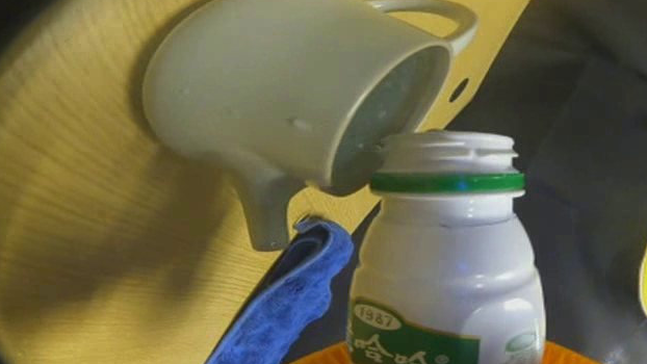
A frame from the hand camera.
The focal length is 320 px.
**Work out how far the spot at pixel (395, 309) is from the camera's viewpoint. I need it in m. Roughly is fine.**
0.07 m.

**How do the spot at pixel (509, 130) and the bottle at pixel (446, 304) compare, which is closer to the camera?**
The bottle at pixel (446, 304).

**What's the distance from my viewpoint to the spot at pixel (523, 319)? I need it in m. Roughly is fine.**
0.06 m.

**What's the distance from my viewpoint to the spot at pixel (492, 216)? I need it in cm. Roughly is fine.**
7 cm.

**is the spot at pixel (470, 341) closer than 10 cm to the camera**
Yep.

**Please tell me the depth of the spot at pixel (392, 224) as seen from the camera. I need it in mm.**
82 mm.

